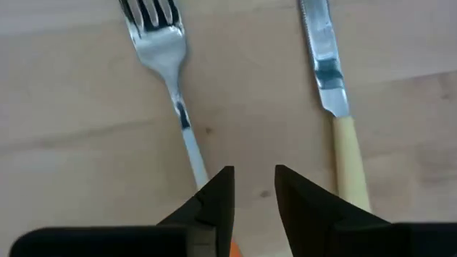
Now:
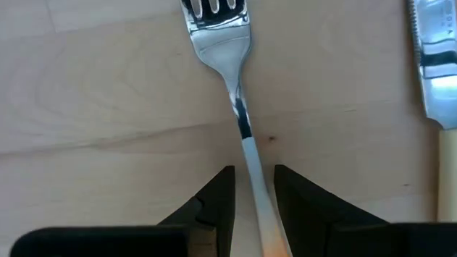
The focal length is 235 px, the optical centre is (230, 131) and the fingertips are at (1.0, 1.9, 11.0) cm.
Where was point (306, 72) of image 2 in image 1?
[232, 74]
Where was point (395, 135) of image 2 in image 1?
[302, 123]
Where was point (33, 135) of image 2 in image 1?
out of view
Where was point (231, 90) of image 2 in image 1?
[172, 91]
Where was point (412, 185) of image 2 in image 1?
[317, 164]
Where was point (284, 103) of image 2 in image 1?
[216, 100]
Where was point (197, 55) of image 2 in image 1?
[140, 60]
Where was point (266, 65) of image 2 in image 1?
[199, 69]
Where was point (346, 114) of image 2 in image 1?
[264, 108]
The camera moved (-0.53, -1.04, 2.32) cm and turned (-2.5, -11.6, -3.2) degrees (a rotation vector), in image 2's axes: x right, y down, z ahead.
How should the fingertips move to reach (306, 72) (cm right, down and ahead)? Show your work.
In image 1: (232, 74)
Lens distortion: small
Corrected for the turn = (232, 74) rotated by (2.5, 11.6, 3.2) degrees = (284, 63)
Disparity in x = 284 - 306 = -22 px
Pixels from centre = 284 - 230 = 54 px
Depth = (focal length * move right - pixels from centre * move ahead) / disparity = (235 * (-0.53) - 54 * 2.32) / (-22) = (-124.55 - 125.28) / (-22) = -249.83 / (-22) = 11.4 cm
Right of the camera = (x - centre x) * depth / focal length = (306 - 230) * 11.4 / 235 = 3.7 cm
Down from the camera = (y - centre y) * depth / focal length = (72 - 131) * 11.4 / 235 = -2.9 cm
From the fingertips = (right, down, depth) - fingertips = (3.7, -2.9, 11.4) - (1.0, 1.9, 11.0) = (2.7, -4.8, 0.4) cm
Would closing now pinch that exact spot? no
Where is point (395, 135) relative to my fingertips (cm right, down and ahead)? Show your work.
In image 1: (302, 123)
Lens distortion: small
Corrected for the turn = (302, 123) rotated by (2.5, 11.6, 3.2) degrees = (359, 117)
Disparity in x = 359 - 395 = -36 px
Pixels from centre = 359 - 230 = 129 px
Depth = (focal length * move right - pixels from centre * move ahead) / disparity = (235 * (-0.53) - 129 * 2.32) / (-36) = (-124.55 - 299.28) / (-36) = -423.83 / (-36) = 11.8 cm
Right of the camera = (x - centre x) * depth / focal length = (395 - 230) * 11.8 / 235 = 8.3 cm
Down from the camera = (y - centre y) * depth / focal length = (135 - 131) * 11.8 / 235 = 0.2 cm
From the fingertips = (right, down, depth) - fingertips = (8.3, 0.2, 11.8) - (1.0, 1.9, 11.0) = (7.3, -1.7, 0.8) cm
Would closing now pinch that exact spot? no
